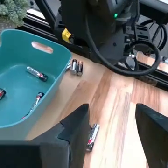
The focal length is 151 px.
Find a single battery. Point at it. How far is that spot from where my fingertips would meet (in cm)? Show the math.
Where the fingertips would meet: at (112, 110), depth ≈ 10.9 cm
Single battery: at (93, 136), depth ≈ 25.3 cm
Ahead = object depth - fingertip depth = 25.3 - 10.9 = 14.4 cm
Right of the fingertips ≈ -1.8 cm
Down from the fingertips ≈ 6.7 cm
Distance = sqrt(ahead^2 + right^2 + down^2) = sqrt(14.4^2 + (-1.8)^2 + 6.7^2) = 16.0 cm
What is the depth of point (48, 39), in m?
0.444
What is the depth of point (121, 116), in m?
0.320
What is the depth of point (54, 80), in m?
0.332
